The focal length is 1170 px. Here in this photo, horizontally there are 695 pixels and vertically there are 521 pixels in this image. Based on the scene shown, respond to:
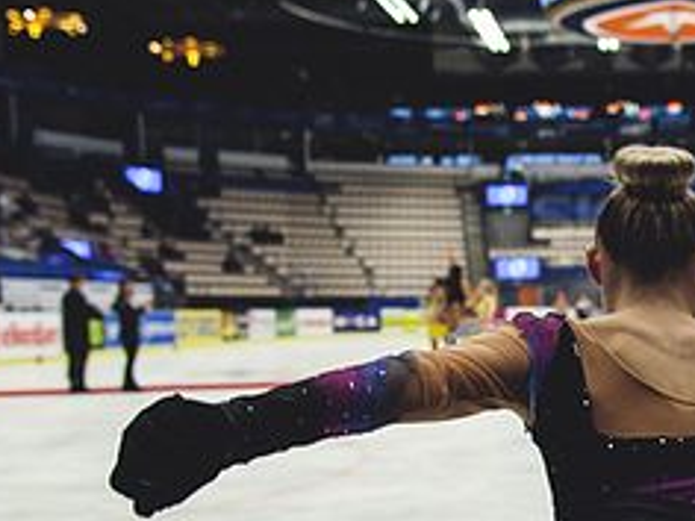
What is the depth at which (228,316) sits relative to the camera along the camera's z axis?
3620cm

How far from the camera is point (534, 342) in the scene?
1.43m

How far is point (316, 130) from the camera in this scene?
174ft

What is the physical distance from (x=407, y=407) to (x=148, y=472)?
0.31 metres

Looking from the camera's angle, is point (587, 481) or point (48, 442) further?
point (48, 442)

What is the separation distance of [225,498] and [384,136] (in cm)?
4671

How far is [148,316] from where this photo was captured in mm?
30215

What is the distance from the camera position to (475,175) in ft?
175

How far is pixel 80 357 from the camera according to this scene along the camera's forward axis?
51.6 ft

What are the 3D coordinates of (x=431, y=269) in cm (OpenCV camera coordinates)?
(377, 39, 5175)

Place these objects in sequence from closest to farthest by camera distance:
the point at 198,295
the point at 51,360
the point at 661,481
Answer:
1. the point at 661,481
2. the point at 51,360
3. the point at 198,295

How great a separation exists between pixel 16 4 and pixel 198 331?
53.3 ft

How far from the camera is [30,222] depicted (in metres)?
38.6

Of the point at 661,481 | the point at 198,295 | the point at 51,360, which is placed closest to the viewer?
the point at 661,481

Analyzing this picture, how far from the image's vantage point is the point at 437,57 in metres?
52.2

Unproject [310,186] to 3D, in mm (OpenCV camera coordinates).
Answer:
(-1350, -3204, 53198)

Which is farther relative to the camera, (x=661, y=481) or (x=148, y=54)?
(x=148, y=54)

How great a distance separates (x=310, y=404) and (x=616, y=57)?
49.7 meters

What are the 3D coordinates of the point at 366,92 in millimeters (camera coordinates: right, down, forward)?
(1040, -7315, 52520)

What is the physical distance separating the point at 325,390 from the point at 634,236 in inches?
17.2

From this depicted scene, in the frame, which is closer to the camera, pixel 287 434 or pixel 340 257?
pixel 287 434

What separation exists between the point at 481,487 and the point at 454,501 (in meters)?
0.55

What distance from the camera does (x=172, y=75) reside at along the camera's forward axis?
164 feet
